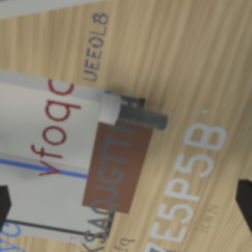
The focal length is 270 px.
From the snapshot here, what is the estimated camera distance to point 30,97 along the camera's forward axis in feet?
0.39

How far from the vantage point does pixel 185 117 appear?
125 mm

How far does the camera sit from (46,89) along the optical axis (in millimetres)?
118

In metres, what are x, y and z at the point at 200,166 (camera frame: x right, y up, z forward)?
(0.037, -0.020, 0.138)

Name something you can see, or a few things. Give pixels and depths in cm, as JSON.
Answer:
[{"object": "bolt", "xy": [130, 114], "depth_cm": 11.4}]

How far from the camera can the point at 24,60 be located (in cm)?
11.2

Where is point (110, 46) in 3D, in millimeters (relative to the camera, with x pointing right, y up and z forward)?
(-7, 33, 110)

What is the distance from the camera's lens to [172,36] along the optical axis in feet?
0.35

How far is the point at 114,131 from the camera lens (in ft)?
0.42

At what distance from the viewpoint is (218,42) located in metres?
0.11

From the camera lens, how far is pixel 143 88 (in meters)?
0.12
